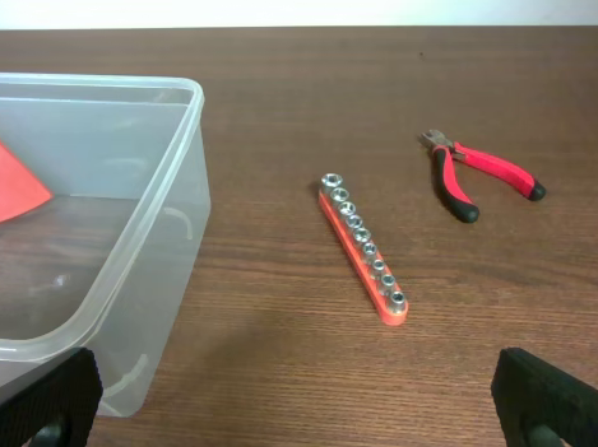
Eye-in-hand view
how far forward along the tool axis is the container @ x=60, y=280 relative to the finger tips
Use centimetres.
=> 16.4 cm.
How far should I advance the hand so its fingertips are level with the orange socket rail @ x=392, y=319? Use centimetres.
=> 12.5 cm.
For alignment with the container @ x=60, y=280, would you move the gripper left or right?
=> Left.
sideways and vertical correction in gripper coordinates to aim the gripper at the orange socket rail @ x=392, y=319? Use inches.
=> Right 2.3 in / down 3.3 in.
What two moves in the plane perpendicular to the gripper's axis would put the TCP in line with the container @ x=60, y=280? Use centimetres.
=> Left 15.7 cm / down 8.4 cm.
